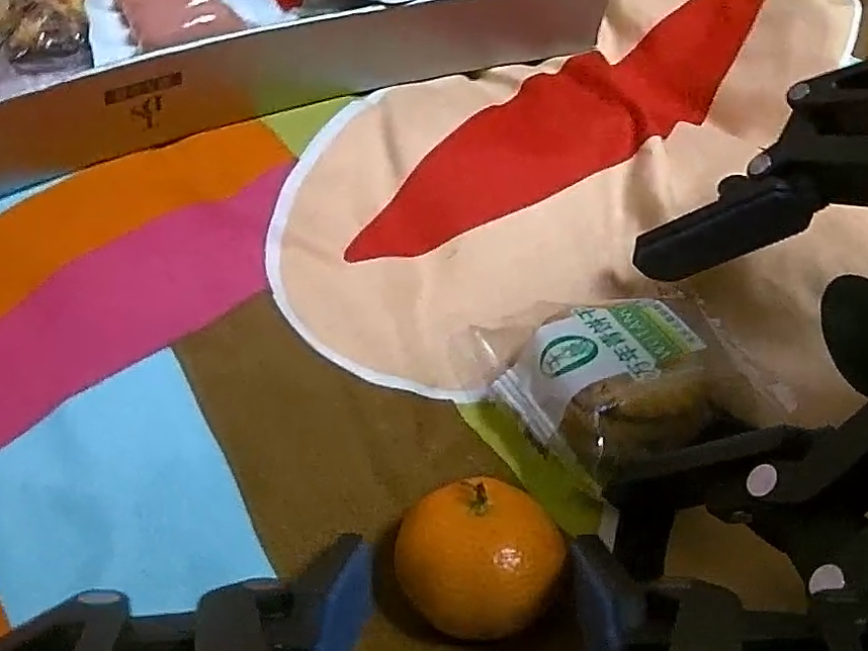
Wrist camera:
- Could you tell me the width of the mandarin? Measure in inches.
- 1.4 inches
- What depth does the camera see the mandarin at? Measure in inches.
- 5.8 inches
